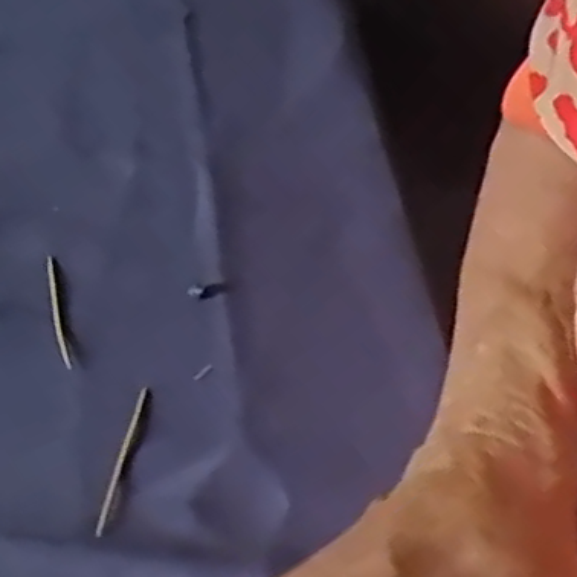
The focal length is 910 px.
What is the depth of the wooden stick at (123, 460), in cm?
30.8
